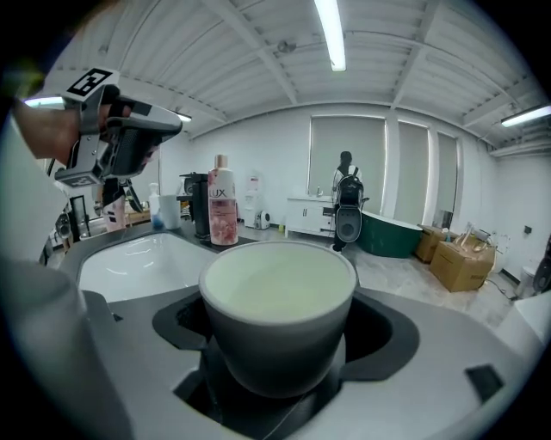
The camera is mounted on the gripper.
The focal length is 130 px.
Pixel (325, 202) is at a depth of 8.6 feet.
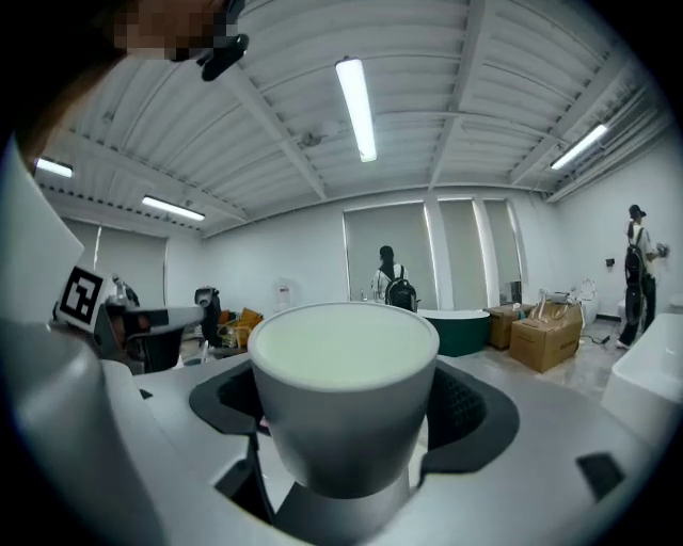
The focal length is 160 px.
Pixel (256, 179) is at a depth of 9.1 feet.
